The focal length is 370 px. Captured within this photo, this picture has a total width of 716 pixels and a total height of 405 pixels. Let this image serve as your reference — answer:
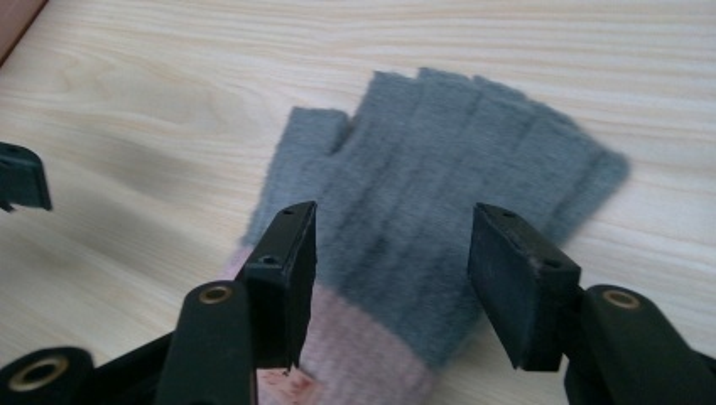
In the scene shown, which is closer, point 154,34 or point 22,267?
point 22,267

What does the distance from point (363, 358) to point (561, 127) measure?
0.374 feet

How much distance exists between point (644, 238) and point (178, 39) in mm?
275

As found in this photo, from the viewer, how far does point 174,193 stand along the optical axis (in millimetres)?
198

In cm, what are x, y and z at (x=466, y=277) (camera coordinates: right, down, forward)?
(3.5, 2.4, 11.7)

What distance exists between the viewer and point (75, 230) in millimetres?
210

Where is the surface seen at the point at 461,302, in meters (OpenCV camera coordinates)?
(0.034, 0.033, 0.121)

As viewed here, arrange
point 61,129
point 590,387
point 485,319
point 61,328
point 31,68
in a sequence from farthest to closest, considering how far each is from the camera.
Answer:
point 31,68, point 61,129, point 61,328, point 485,319, point 590,387

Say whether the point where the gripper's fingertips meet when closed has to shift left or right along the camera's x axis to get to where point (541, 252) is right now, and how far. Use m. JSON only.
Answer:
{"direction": "right", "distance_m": 0.028}

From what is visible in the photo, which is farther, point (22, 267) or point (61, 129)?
point (61, 129)

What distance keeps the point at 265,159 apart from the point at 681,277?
0.575 feet

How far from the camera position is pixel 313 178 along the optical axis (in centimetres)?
16.2

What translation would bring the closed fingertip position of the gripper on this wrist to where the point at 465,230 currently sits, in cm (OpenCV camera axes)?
(2.8, 0.3, 1.3)

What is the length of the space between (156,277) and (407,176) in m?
0.13

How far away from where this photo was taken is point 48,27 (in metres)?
0.29

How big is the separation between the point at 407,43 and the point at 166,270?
167 millimetres

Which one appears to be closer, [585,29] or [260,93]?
[585,29]

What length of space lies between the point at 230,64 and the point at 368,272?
0.16 m

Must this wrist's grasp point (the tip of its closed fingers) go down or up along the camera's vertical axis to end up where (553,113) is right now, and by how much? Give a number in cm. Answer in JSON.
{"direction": "up", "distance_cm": 4.2}

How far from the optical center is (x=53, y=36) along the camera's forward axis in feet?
0.94

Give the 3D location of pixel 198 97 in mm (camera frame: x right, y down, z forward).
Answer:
(-95, -63, 218)

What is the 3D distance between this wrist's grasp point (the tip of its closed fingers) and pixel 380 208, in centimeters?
3.5

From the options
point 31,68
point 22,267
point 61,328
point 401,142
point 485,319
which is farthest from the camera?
point 31,68

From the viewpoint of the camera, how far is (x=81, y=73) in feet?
0.85

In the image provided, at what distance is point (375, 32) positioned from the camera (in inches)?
7.68

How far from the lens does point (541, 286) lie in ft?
0.23

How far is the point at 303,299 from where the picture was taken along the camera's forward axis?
8.5cm
